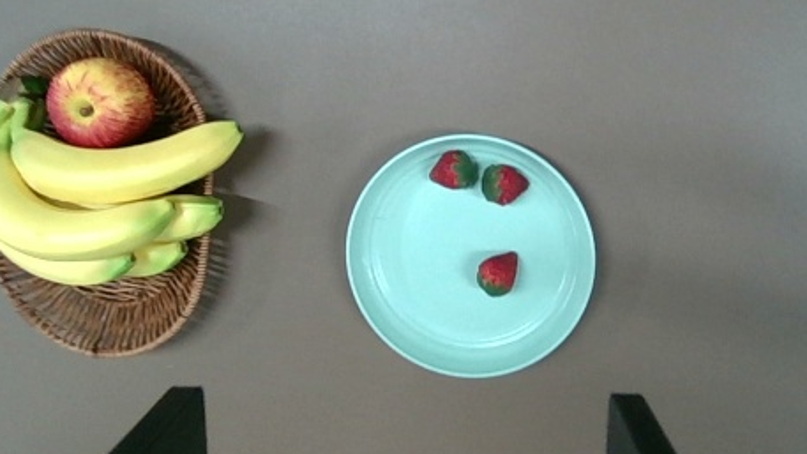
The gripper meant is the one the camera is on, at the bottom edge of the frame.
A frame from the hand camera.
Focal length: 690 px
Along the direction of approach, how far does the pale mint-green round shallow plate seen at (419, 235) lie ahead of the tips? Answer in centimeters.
Around 40.4 cm.

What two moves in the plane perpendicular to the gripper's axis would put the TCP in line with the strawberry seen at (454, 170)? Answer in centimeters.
Right: 1.3 cm, up: 3.3 cm.

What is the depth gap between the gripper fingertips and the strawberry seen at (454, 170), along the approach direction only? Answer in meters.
Around 0.367 m.

